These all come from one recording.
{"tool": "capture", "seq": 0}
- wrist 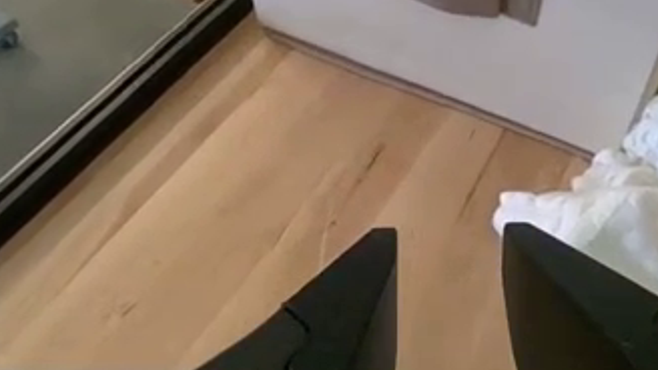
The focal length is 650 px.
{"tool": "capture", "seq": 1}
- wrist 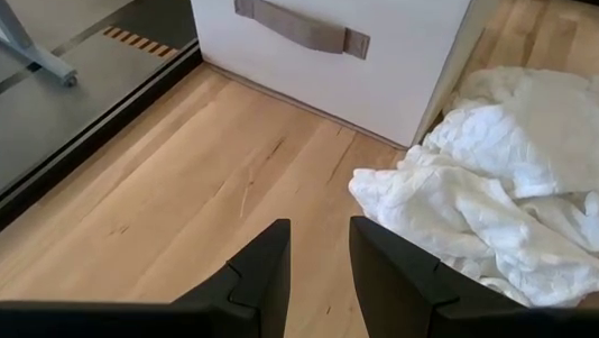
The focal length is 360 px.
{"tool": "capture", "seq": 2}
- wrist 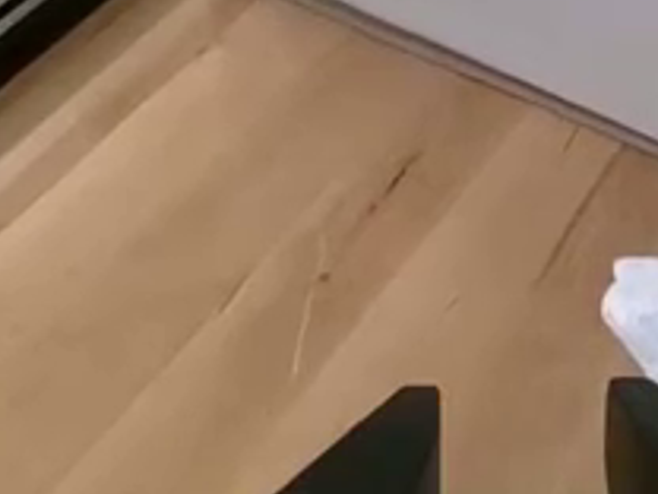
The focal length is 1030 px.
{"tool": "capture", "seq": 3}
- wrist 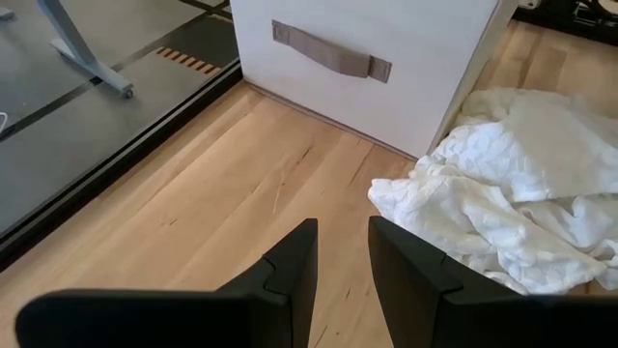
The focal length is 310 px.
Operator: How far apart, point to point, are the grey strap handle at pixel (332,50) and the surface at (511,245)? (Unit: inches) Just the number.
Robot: 9.7
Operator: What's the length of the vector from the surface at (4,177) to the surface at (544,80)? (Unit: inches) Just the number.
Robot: 80.4
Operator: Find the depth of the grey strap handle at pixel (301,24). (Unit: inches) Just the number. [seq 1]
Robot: 12.9
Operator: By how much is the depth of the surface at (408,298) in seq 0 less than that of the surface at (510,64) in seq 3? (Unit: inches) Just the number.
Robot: 5.8
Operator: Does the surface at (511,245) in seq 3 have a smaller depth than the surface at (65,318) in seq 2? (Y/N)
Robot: Y.
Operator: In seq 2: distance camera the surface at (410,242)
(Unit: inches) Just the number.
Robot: 14.7
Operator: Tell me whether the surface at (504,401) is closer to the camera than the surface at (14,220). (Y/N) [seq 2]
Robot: Y.
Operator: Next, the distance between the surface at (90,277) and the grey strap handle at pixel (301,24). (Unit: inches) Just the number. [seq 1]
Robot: 11.3
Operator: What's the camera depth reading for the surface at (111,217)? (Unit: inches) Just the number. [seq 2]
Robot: 15.3
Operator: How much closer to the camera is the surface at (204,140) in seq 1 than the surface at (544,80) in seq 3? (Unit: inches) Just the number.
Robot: 3.8
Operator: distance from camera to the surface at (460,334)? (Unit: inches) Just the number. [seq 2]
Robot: 13.7
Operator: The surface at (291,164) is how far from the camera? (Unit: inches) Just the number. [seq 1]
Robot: 14.9
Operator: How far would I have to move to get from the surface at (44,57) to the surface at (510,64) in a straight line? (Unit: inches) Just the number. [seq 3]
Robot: 103.3
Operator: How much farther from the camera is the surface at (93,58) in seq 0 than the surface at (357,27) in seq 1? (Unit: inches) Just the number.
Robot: 60.7
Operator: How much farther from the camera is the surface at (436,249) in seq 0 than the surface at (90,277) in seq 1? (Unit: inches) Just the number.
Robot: 3.3
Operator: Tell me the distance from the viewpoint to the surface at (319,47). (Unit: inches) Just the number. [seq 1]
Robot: 13.1
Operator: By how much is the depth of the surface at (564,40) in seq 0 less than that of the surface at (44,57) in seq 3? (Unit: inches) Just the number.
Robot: 66.1
